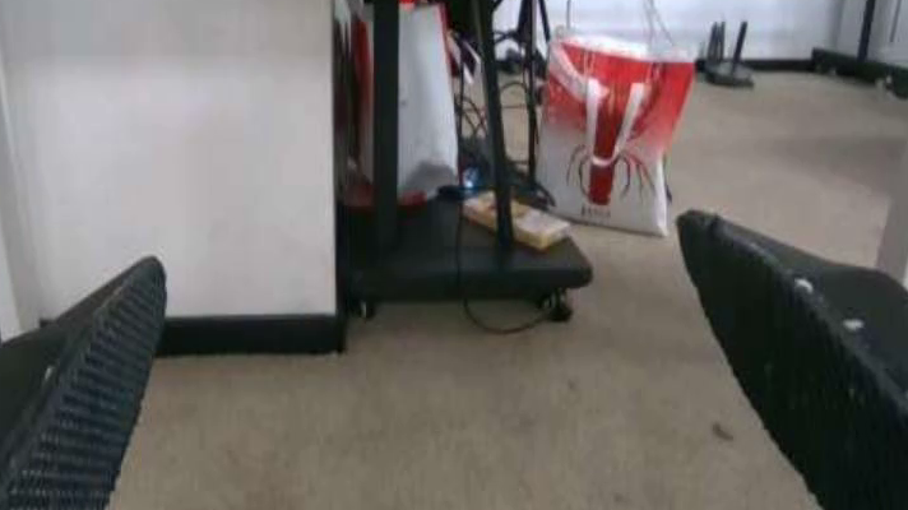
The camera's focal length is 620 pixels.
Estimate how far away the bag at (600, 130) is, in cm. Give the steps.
Physical size ≈ 25.0 cm
Edges: (544, 121), (668, 142)
Size in the image = √((668 - 544)² + (142 - 121)²) = 126 px
Depth = focal length × physical size / size in the image = 620 × 25.0 / 126 = 123.0 cm
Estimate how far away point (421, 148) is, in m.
1.092
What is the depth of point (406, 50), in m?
1.060
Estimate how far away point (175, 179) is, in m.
0.869
